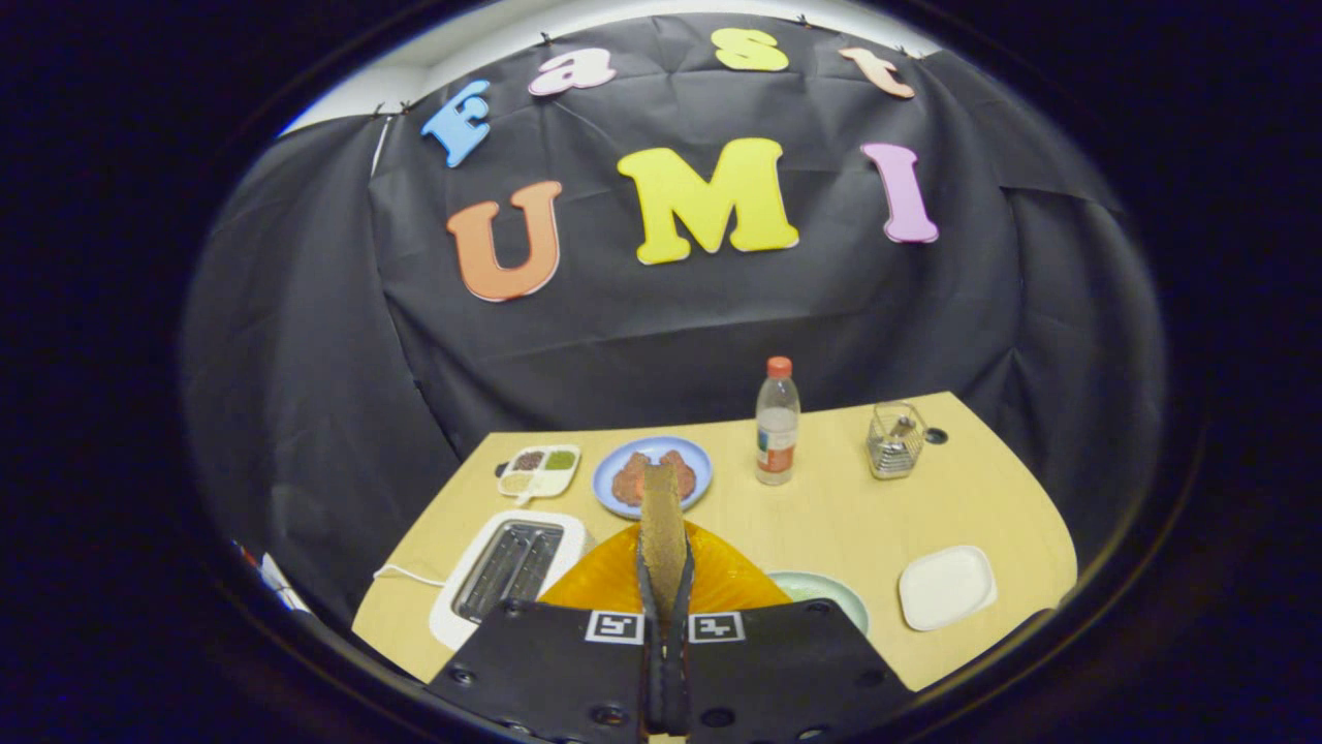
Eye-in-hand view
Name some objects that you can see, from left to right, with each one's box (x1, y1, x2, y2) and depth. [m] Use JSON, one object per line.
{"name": "orange letter", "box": [446, 181, 562, 302], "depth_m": 0.702}
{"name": "white divided sauce dish", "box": [497, 444, 581, 506], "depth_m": 0.597}
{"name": "blue plate", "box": [593, 436, 713, 520], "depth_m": 0.591}
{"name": "brown meat slice", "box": [611, 453, 651, 506], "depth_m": 0.542}
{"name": "yellow letter", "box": [618, 138, 798, 265], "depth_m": 0.597}
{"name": "brown meat slice", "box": [661, 450, 696, 501], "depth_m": 0.544}
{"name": "plastic bottle", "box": [755, 357, 800, 485], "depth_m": 0.441}
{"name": "pale green plate", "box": [767, 571, 869, 634], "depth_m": 0.295}

